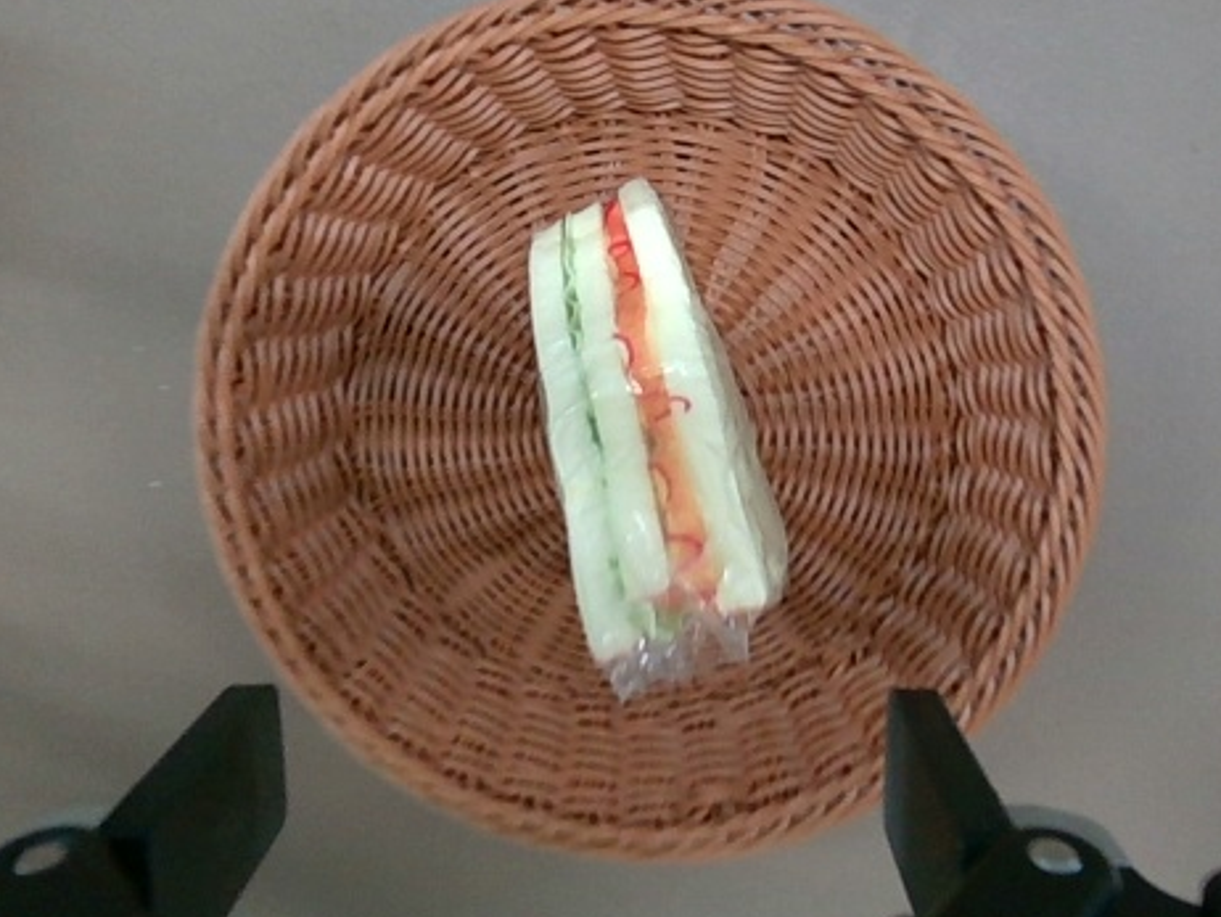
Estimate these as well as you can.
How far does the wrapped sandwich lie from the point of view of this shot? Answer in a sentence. The wrapped sandwich has a depth from the camera of 10.5 inches.
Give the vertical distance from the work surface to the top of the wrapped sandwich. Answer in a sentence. Measured up from the work surface, the highest point of the wrapped sandwich is at 5.1 inches.
